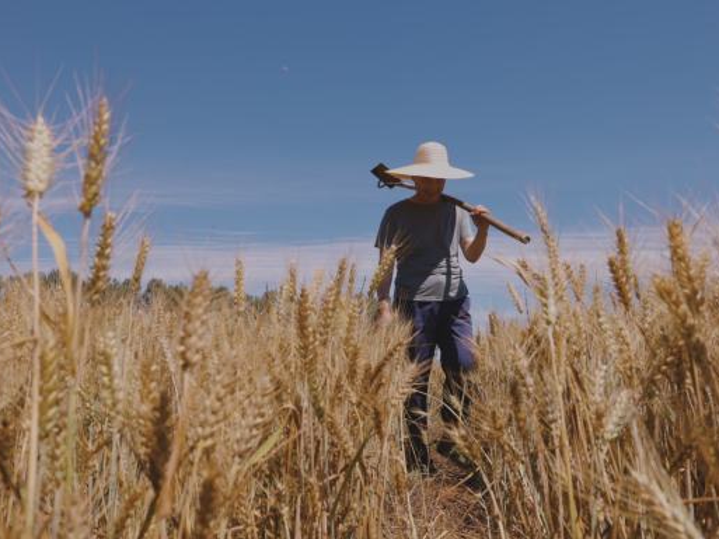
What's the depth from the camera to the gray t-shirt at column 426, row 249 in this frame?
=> around 371.4 centimeters
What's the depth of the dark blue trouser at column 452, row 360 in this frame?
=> around 382.6 centimeters
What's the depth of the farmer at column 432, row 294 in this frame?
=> around 369.4 centimeters
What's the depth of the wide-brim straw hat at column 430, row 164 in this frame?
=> around 371.1 centimeters
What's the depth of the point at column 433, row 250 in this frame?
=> around 371.4 centimeters
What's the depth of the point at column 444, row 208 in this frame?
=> around 376.2 centimeters
